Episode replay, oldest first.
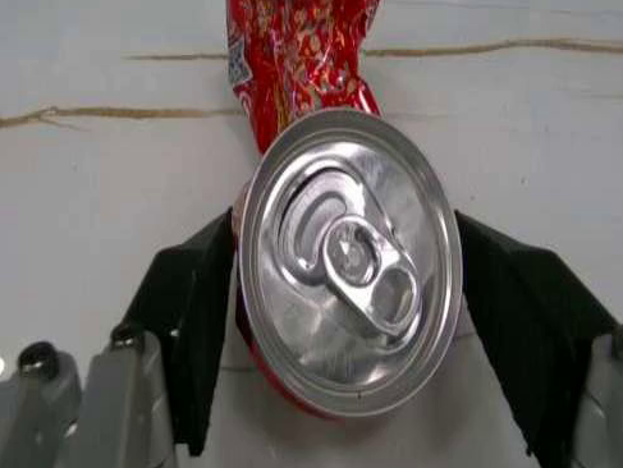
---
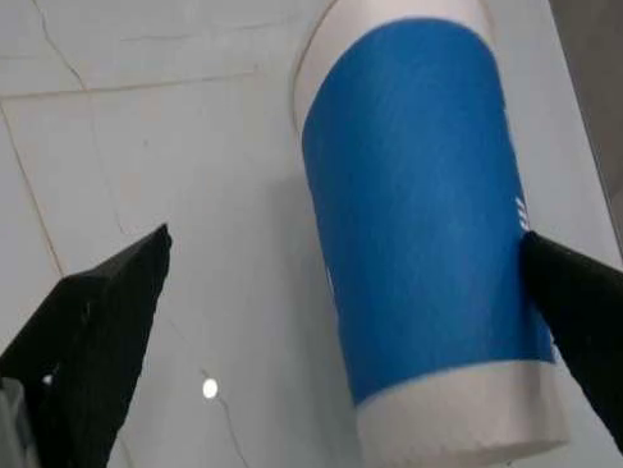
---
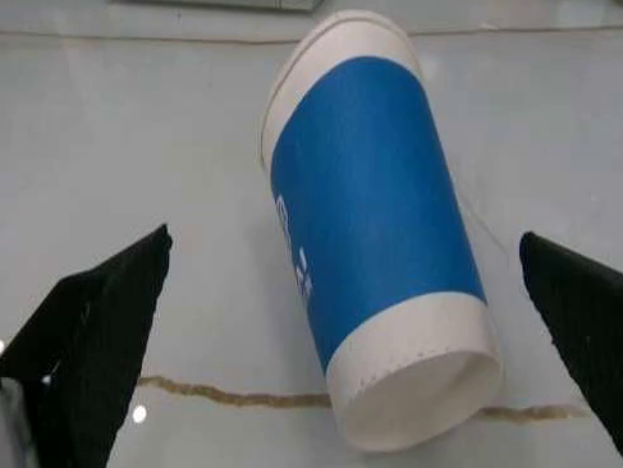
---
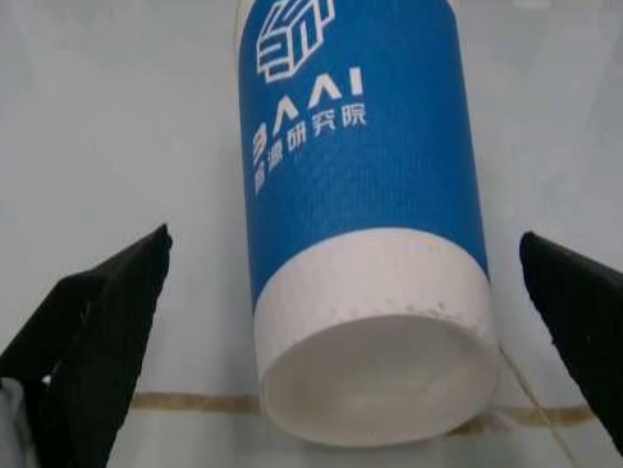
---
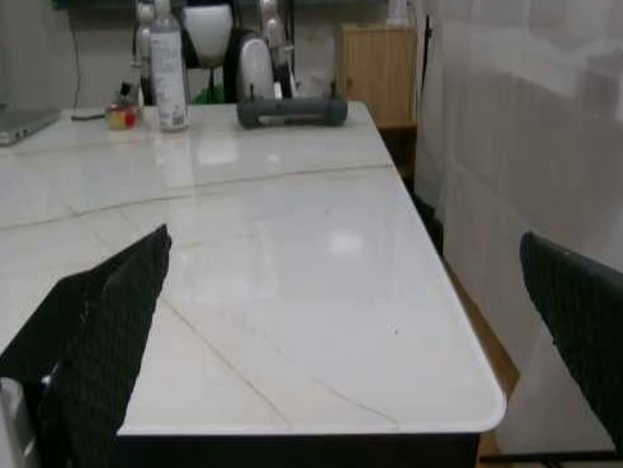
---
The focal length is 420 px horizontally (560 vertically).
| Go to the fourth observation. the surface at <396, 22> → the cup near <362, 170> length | 3.5 centimetres. |
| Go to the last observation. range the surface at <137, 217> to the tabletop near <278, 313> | 24.4 centimetres. |
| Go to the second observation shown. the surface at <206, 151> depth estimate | 20.7 centimetres. |
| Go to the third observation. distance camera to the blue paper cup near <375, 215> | 12.9 centimetres. |
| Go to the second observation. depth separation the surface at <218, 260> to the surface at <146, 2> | 8.5 centimetres. |
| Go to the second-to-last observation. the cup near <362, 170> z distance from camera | 9.1 centimetres. |
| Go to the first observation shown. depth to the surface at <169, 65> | 17.6 centimetres. |
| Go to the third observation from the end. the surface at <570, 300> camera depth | 9.9 centimetres. |
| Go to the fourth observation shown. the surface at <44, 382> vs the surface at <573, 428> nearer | The surface at <44, 382>. |
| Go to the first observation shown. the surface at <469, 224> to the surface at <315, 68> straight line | 6.2 centimetres. |
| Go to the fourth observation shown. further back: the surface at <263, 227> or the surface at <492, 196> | The surface at <492, 196>. |
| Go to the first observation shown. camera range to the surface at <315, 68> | 13.8 centimetres. |
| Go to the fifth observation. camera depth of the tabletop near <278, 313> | 35.2 centimetres. |
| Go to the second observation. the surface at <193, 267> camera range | 17.7 centimetres. |
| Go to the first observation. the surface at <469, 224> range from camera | 12.6 centimetres. |
